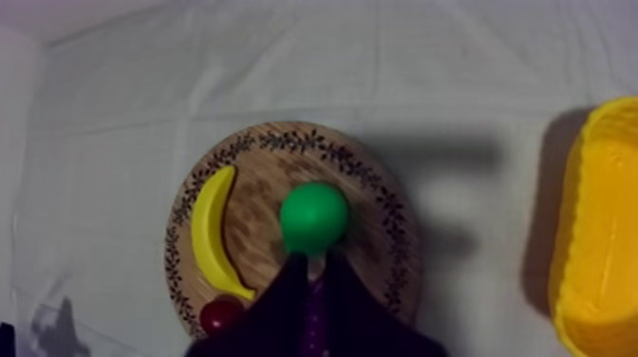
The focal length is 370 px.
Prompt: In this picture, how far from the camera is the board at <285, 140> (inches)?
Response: 15.7 in

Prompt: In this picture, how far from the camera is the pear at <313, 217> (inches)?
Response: 13.0 in

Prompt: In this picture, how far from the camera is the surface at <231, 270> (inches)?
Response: 15.5 in

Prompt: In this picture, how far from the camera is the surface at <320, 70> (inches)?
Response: 16.0 in

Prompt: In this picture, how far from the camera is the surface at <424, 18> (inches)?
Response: 15.0 in

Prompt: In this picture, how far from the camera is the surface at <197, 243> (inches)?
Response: 15.2 in

